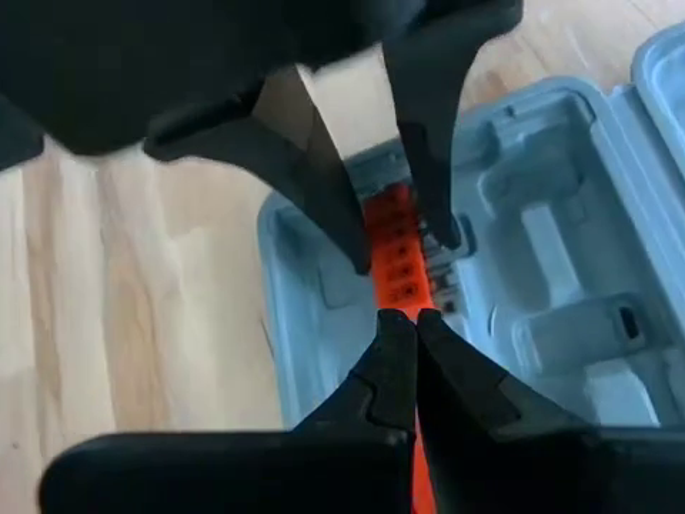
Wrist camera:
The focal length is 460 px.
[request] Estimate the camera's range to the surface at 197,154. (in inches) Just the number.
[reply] 4.5
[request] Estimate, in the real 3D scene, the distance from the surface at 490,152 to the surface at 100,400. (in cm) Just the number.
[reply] 19.2
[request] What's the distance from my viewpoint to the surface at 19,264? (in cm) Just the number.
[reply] 25.9
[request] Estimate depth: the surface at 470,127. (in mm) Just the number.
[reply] 154
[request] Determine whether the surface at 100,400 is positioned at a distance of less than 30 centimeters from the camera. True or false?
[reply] true
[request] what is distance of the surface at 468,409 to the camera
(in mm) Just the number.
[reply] 63
